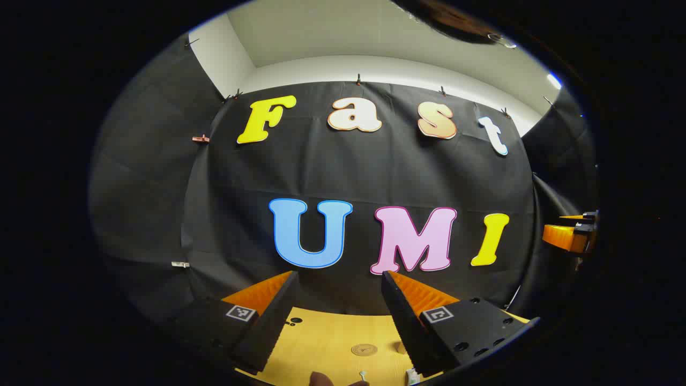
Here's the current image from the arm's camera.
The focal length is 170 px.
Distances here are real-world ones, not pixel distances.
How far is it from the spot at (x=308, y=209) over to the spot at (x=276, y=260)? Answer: approx. 28.8cm
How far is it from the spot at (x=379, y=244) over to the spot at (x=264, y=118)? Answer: approx. 84.3cm
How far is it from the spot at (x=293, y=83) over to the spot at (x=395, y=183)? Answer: approx. 96.9cm
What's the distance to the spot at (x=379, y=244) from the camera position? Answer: approx. 62.0cm
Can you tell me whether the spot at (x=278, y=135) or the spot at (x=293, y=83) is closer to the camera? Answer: the spot at (x=278, y=135)
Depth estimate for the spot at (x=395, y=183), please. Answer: approx. 65.3cm
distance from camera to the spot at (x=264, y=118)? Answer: approx. 71.2cm
